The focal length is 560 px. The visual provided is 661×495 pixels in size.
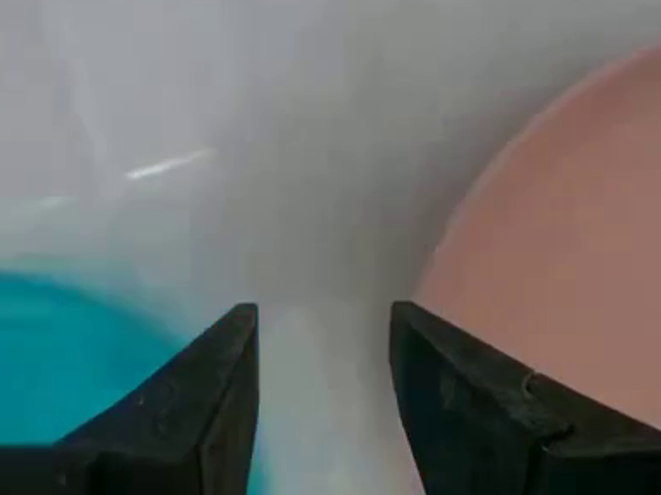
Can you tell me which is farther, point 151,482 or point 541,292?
point 541,292

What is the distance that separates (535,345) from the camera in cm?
18.8

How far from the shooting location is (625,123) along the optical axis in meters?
0.181

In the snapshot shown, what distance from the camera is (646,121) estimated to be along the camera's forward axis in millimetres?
182

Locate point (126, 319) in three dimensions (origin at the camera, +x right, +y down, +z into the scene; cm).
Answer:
(-6.3, 2.2, 16.7)

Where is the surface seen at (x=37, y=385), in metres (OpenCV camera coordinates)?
(-0.093, 0.044, 0.169)

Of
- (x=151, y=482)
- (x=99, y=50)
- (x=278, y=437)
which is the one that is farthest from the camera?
(x=278, y=437)

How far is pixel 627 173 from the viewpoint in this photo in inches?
7.25

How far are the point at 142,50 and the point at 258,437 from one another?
0.412 feet

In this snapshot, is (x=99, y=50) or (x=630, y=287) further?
(x=630, y=287)

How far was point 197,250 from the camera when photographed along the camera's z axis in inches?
6.69

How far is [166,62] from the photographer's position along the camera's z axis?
0.161 m

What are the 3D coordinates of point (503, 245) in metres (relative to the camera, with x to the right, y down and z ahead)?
(0.054, -0.001, 0.182)

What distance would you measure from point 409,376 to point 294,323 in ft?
0.286

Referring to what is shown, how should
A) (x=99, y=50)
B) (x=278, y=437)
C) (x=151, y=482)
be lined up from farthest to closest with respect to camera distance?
(x=278, y=437) → (x=99, y=50) → (x=151, y=482)

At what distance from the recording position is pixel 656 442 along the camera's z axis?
0.061m

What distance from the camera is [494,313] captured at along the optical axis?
18.4cm

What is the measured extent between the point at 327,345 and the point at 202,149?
0.239ft

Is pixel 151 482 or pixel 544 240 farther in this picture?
pixel 544 240

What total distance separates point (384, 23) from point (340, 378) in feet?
0.364

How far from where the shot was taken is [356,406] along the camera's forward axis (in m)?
0.184

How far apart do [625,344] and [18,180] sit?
20.0 centimetres
